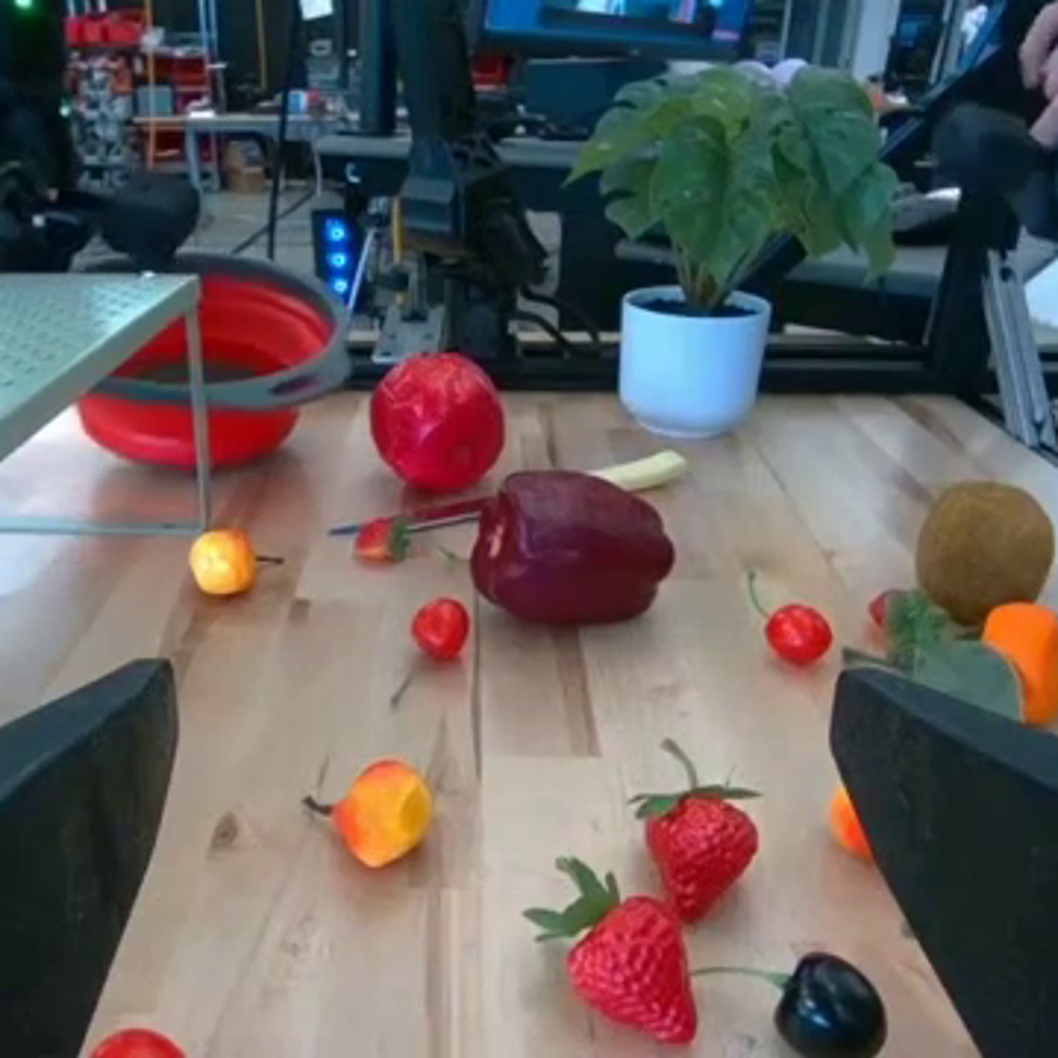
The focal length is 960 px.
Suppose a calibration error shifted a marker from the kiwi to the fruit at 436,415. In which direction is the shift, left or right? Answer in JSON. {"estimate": "left"}
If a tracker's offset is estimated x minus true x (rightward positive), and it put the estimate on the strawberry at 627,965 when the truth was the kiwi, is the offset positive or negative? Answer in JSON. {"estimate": "negative"}
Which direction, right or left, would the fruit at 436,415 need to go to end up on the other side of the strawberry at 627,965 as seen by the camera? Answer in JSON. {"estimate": "right"}
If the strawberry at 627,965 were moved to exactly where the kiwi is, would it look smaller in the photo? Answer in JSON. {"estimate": "yes"}
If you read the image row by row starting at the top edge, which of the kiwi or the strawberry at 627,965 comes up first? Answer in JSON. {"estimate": "the kiwi"}
